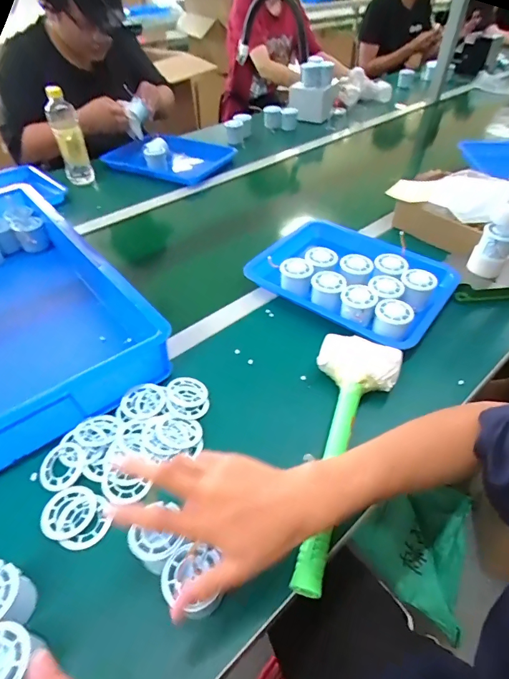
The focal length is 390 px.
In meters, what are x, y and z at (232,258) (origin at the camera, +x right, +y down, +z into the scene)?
(-0.079, -0.299, 1.445)

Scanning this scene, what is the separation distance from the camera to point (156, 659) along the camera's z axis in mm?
391

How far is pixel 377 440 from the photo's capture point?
0.39 meters

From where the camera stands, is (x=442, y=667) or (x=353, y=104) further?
(x=353, y=104)

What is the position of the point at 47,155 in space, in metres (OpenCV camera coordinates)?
(-0.565, -0.500, 1.071)

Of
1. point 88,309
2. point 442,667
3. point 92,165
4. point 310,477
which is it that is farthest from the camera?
point 92,165

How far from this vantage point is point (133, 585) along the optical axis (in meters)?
0.42

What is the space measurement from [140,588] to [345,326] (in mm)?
453

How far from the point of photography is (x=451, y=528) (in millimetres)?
1060

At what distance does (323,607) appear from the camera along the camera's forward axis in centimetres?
55.7

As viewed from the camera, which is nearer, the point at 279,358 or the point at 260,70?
the point at 279,358

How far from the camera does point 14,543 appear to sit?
42.2 centimetres

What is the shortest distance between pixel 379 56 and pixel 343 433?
1965 millimetres

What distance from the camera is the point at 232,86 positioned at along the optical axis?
1676 mm

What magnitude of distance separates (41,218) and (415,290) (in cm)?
73.0

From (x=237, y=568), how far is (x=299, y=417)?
0.931 feet

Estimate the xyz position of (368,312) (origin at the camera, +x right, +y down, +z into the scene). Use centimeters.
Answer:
(18.1, -4.2, 62.6)

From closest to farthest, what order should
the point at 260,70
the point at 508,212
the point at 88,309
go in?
the point at 508,212
the point at 88,309
the point at 260,70

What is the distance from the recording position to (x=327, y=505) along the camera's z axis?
0.34m

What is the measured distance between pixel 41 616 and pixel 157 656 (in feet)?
0.39

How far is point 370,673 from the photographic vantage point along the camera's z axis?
495 mm

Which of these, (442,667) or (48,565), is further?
(442,667)

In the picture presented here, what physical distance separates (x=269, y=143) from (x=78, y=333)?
96.4cm
